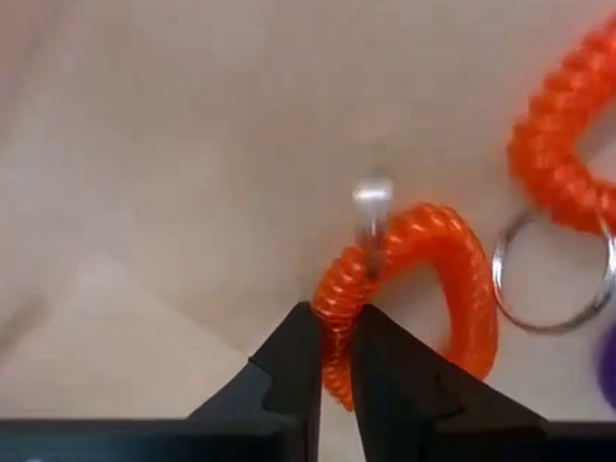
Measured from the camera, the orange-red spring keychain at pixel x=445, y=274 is 0.094 metres away.
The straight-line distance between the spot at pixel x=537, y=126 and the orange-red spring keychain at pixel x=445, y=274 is 0.032 metres.
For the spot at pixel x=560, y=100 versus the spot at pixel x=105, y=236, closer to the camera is the spot at pixel x=560, y=100.
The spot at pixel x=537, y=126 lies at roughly 0.078 metres from the camera.
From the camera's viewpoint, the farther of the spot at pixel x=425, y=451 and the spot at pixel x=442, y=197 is the spot at pixel x=442, y=197.
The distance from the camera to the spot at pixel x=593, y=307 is 0.104 metres.
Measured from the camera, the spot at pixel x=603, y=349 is 0.108 metres away.
